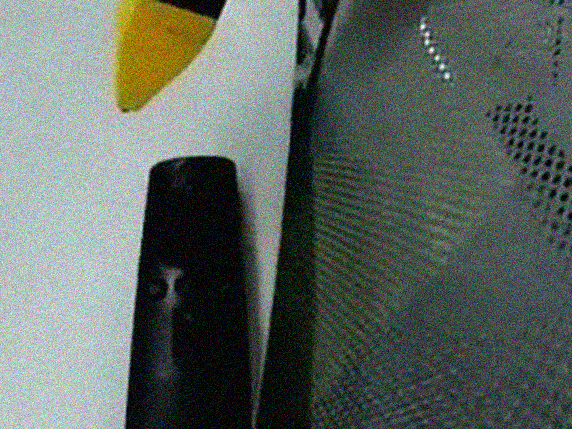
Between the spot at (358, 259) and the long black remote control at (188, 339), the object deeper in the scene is the spot at (358, 259).
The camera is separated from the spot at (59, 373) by 13 cm.
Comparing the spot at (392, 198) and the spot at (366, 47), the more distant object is the spot at (366, 47).
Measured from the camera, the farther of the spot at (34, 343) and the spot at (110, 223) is the spot at (110, 223).
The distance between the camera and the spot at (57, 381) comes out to 13 cm.
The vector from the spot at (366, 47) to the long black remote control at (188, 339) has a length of 16 cm.
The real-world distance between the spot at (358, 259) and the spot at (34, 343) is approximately 13 cm.
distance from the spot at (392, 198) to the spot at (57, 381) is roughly 14 cm
